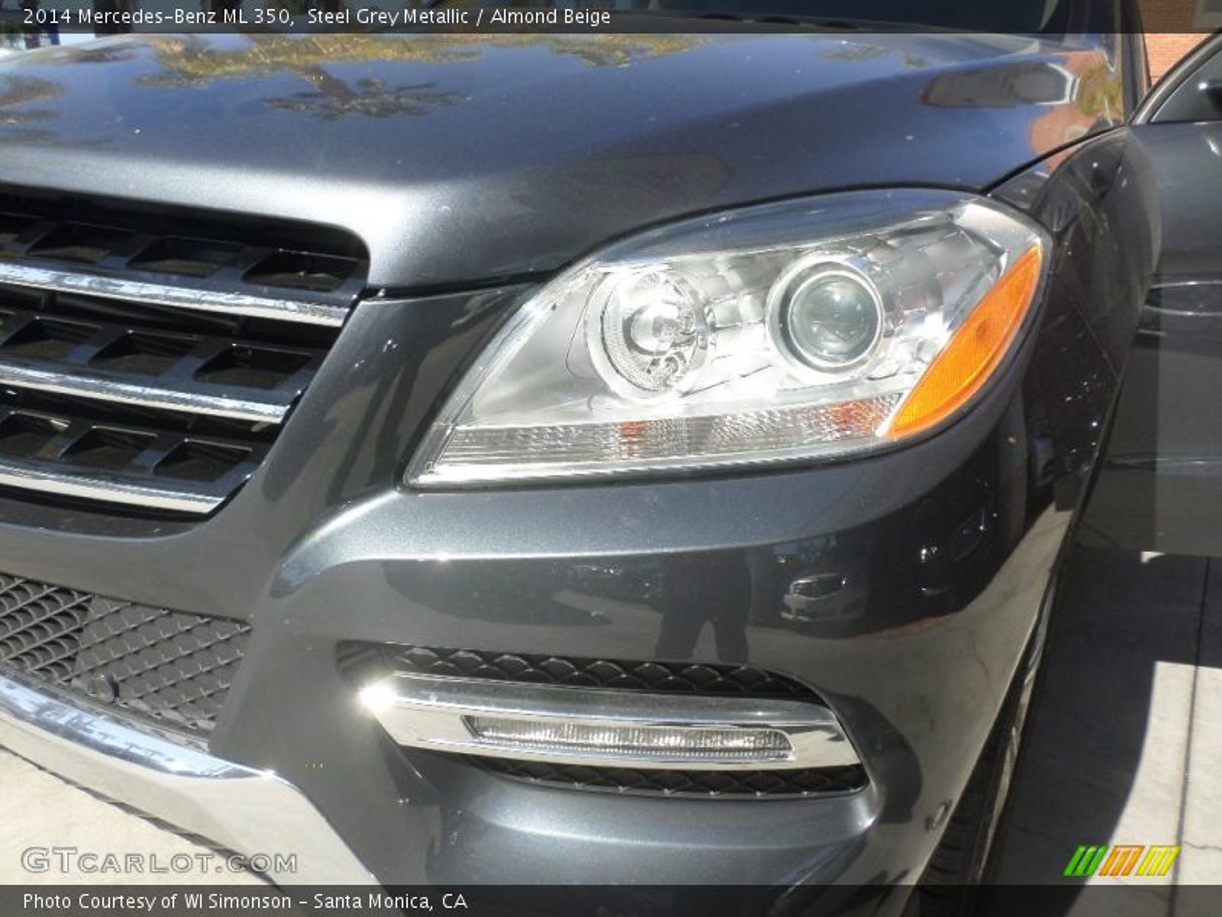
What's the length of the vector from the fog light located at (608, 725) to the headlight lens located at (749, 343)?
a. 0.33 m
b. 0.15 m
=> a
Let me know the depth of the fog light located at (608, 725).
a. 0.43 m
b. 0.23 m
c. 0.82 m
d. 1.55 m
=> d
